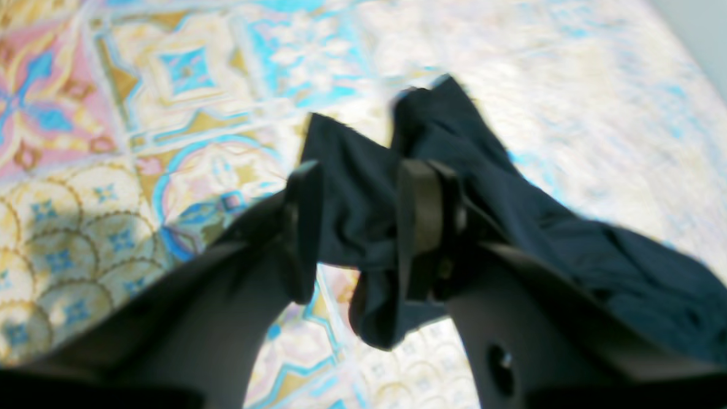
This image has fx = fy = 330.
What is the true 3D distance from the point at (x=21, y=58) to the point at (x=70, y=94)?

3.0 cm

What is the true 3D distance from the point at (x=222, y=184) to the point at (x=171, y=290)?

17.1 cm

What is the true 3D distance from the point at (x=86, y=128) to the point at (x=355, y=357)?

22.5 cm

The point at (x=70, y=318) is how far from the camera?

18.2 cm

